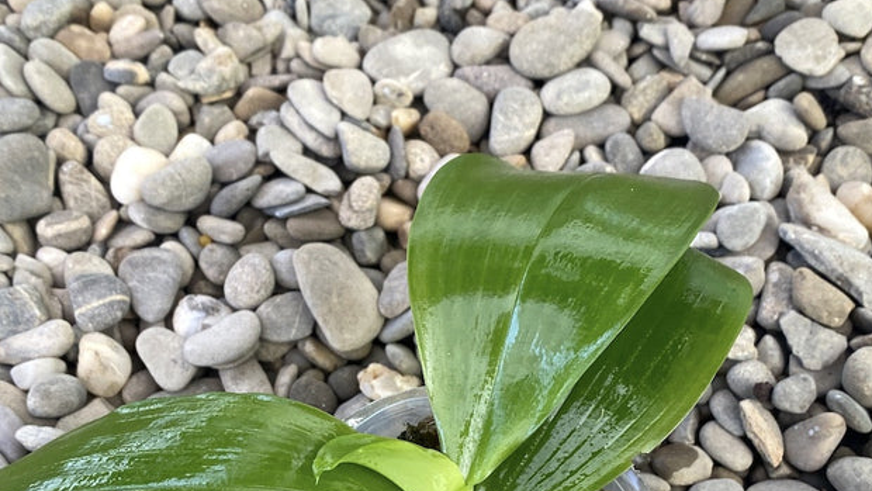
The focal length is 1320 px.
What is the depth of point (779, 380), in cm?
42.8
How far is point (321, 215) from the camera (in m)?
0.457
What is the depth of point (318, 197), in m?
0.454
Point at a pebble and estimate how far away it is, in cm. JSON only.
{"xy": [334, 291], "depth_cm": 42.9}
